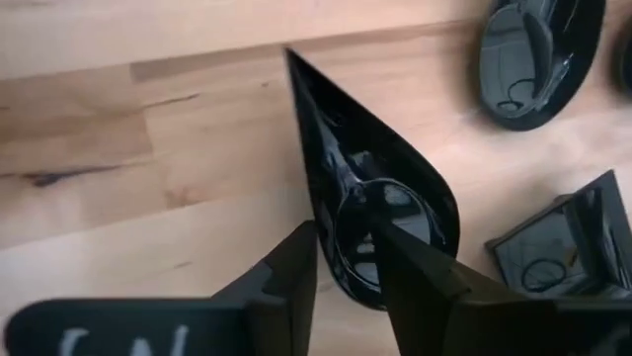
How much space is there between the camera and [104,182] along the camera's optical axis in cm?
10.0

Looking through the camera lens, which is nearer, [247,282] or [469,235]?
[247,282]

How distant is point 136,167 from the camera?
4.02 inches

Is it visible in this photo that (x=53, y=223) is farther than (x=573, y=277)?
No

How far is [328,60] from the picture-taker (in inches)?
4.43

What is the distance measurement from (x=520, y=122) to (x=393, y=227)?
0.077 metres

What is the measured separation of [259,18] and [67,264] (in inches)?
3.96

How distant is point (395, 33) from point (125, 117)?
0.318 ft

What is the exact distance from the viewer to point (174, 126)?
10.3 cm

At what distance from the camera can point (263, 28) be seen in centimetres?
10.6

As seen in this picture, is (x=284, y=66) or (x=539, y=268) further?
(x=539, y=268)

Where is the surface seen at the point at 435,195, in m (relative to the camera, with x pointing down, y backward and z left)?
(0.005, -0.108, -0.040)

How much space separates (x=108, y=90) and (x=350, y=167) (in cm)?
7.9

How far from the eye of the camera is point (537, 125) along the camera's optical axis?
0.425 ft

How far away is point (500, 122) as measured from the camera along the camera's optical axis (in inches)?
5.02

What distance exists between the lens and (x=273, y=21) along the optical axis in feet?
0.350

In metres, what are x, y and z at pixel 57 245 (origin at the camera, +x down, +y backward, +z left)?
(0.020, -0.099, 0.082)

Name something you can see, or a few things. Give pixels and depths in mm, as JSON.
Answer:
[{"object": "teardrop plate", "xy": [385, 199], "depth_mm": 105}, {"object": "rounded plate", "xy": [538, 59], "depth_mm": 122}, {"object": "square plate", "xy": [553, 248], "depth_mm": 135}]
